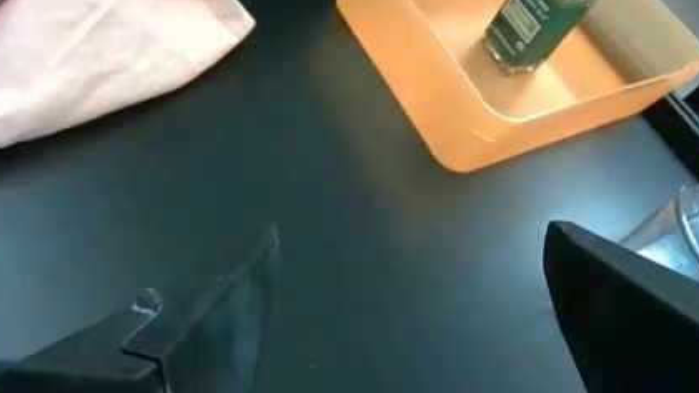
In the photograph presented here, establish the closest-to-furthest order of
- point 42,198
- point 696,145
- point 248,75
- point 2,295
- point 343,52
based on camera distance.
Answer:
point 2,295, point 42,198, point 248,75, point 343,52, point 696,145

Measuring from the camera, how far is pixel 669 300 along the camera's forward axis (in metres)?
0.071

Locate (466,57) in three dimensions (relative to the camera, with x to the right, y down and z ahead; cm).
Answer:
(9.2, -11.0, 41.6)

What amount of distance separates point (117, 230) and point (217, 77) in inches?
4.48

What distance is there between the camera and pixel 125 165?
0.918ft

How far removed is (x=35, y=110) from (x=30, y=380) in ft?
0.824

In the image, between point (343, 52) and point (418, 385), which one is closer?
point (418, 385)

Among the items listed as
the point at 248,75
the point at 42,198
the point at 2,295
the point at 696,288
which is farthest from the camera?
the point at 248,75

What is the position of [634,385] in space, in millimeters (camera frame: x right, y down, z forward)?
(41, 27, 78)

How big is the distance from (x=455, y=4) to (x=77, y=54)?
0.305 m

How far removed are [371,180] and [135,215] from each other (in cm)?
13.2

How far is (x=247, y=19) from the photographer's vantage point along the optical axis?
321mm

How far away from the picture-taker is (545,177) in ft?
1.226

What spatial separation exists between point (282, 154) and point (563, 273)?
9.17 inches

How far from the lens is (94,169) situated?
27.4 centimetres

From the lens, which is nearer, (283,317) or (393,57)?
(283,317)

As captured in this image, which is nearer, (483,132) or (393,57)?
(483,132)

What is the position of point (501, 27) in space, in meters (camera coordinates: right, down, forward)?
(0.118, -0.131, 0.406)

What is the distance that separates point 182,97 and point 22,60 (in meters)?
0.083

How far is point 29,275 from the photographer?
0.240 meters

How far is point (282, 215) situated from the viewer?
29.4 centimetres

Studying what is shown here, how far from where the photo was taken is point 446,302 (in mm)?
299

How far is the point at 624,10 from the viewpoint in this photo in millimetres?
454
